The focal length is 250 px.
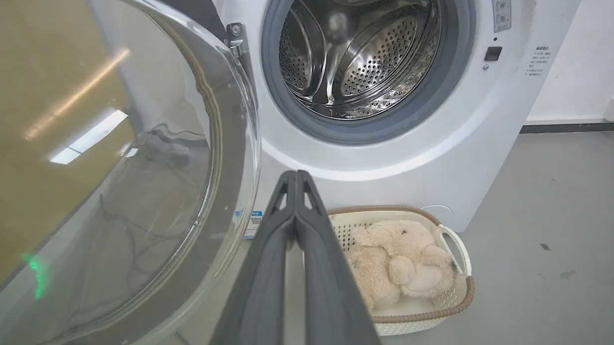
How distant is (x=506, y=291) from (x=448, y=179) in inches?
12.06

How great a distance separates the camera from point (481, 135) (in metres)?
0.46

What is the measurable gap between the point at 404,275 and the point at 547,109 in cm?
105.5

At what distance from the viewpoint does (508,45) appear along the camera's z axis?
374mm

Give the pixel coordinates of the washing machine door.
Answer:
(109, 179)

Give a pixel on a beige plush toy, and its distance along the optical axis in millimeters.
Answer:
(403, 258), 488 millimeters

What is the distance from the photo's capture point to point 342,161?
0.53 metres

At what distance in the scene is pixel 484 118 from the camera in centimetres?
44.2

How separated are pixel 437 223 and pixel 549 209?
0.51 meters

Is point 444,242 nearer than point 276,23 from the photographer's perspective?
No

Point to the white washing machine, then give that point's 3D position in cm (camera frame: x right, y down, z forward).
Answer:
[407,154], at (21.0, -3.7, 51.3)

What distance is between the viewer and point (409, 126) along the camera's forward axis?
47.5 cm

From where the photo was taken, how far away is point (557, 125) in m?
1.02

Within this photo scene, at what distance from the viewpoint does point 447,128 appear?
1.558ft

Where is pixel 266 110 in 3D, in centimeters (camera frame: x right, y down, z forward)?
(-7.6, -11.6, 45.0)

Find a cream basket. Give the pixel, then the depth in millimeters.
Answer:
(457, 299), 439 millimeters

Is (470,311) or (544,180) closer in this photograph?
(470,311)

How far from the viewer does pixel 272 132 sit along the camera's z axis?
0.48m

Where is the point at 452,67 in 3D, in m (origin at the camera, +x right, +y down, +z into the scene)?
(0.244, -0.177, 0.401)

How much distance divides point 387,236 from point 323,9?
62.5cm

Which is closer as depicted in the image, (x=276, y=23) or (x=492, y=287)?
(x=276, y=23)
